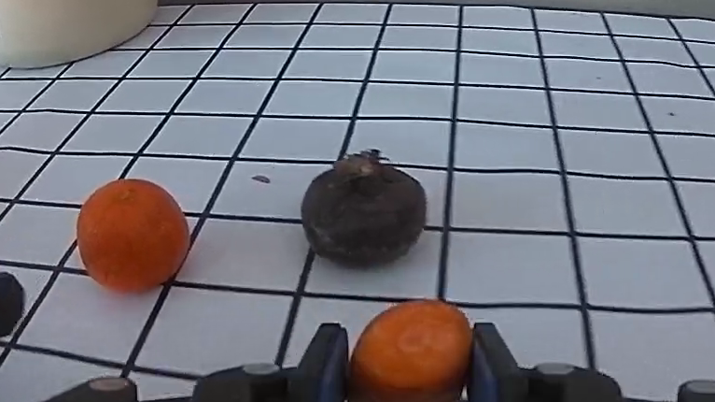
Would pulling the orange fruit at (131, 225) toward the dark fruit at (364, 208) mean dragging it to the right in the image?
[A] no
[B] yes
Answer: B
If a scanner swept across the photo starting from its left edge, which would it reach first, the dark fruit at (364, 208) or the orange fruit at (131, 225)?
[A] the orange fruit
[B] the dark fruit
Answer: A
